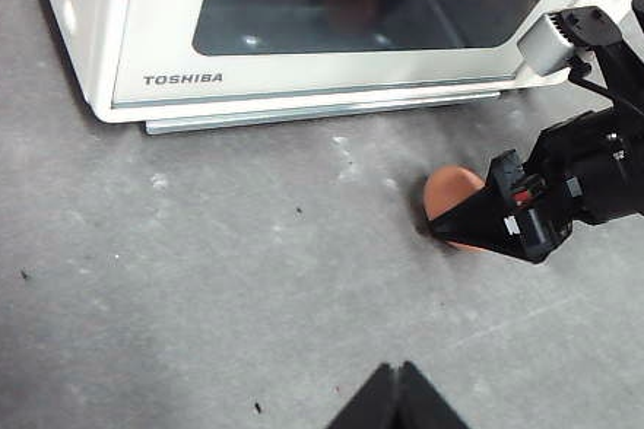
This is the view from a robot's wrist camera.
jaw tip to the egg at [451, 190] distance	306 mm
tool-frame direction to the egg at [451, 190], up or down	down
